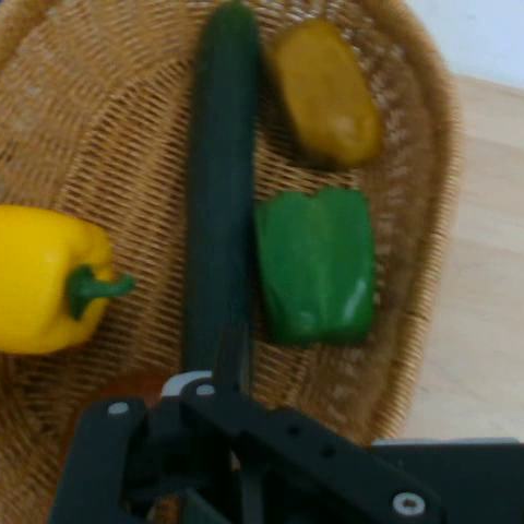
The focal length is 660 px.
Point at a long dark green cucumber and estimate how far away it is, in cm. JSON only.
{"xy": [221, 187], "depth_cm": 36.5}
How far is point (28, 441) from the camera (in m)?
0.358
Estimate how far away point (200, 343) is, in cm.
34.1
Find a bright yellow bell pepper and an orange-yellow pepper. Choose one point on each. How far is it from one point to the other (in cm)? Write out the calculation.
Bright yellow bell pepper: pixel (16, 277), depth ≈ 31.9 cm
Orange-yellow pepper: pixel (325, 94), depth ≈ 38.2 cm
Offset in the image plane ≈ 18.4 cm
Depth offset = 38.2 − 31.9 = 6.3 cm
Distance = √(offset in the image plane² + depth offset²) = √(18.4² + 6.3²) = 19.4 cm
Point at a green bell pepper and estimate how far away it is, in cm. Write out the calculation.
Location: (317, 269)
Opposite edges: (312, 194), (321, 342)
Size in pixels = √((321 − 312)² + (342 − 194)²) = 148 px
True size ≈ 7.8 cm
Distance = focal length × true size ÷ size in pixels = 660 × 7.8 ÷ 148 = 34.8 cm
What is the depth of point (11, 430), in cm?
35.7
